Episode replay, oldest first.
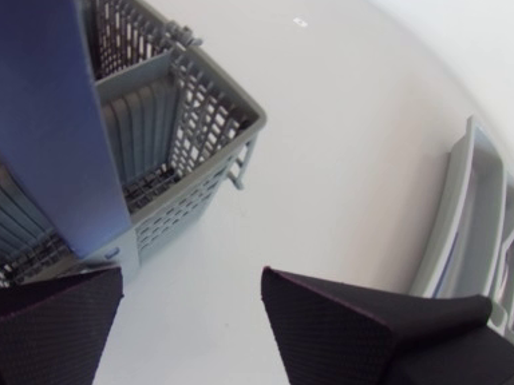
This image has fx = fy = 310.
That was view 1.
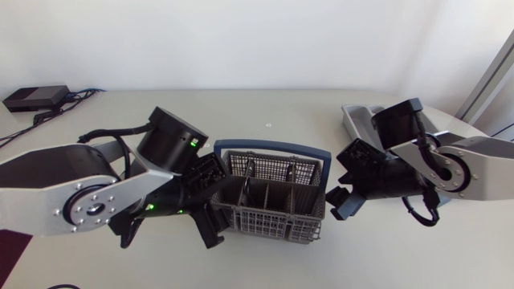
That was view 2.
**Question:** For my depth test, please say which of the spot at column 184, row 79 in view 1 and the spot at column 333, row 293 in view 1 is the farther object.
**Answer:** the spot at column 184, row 79 in view 1

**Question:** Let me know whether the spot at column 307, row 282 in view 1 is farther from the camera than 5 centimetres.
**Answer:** yes

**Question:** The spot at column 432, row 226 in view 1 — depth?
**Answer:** 29.9 centimetres

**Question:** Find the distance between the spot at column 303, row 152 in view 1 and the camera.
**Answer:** 27.1 centimetres

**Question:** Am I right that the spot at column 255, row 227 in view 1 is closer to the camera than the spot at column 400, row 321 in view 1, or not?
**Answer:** no

